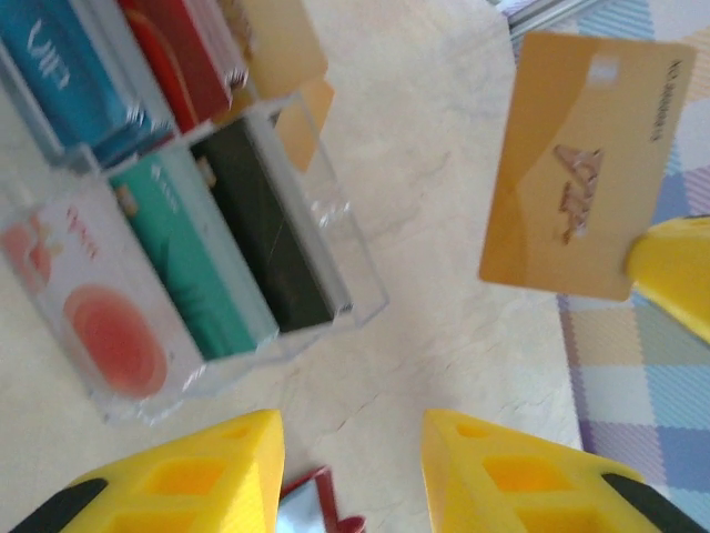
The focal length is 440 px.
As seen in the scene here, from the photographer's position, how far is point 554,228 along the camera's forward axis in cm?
15.3

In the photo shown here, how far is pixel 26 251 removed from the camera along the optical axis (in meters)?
0.174

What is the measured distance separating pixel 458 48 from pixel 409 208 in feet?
0.840

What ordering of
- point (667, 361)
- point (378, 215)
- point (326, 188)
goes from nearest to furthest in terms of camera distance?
point (326, 188)
point (378, 215)
point (667, 361)

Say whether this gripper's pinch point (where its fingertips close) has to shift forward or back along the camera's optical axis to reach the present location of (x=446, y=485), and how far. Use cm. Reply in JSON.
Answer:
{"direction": "back", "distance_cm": 2.1}

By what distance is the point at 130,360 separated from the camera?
181 millimetres

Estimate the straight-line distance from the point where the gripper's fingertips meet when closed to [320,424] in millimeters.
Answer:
209

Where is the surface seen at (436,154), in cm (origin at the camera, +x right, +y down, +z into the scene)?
(9.0, -11.6, 44.6)

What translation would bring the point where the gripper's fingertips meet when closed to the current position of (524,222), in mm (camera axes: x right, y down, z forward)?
(61, -51, 61)

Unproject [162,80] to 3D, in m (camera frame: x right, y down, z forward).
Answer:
(-0.071, -0.071, 0.164)

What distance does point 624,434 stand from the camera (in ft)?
2.147

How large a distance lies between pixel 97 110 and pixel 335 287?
110 mm

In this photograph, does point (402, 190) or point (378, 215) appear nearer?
point (378, 215)

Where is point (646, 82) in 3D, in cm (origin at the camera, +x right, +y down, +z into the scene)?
(9.5, -5.9, 13.7)

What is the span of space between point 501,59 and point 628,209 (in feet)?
1.827

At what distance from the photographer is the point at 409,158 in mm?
409

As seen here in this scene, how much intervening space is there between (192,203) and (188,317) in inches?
1.88

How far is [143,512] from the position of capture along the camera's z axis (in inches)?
2.23

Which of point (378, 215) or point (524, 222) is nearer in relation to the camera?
point (524, 222)

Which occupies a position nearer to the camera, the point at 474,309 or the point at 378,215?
the point at 378,215

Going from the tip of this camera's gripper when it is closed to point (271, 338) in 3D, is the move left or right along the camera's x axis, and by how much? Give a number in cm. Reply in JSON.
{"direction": "left", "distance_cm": 3.3}

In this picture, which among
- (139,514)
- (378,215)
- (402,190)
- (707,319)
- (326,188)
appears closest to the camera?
(139,514)

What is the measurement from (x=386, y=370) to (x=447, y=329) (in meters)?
0.096

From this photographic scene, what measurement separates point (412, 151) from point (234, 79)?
27.7 centimetres

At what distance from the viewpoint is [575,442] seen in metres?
0.602

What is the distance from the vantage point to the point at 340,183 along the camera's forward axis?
1.102ft

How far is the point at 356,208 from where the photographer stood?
1.137 ft
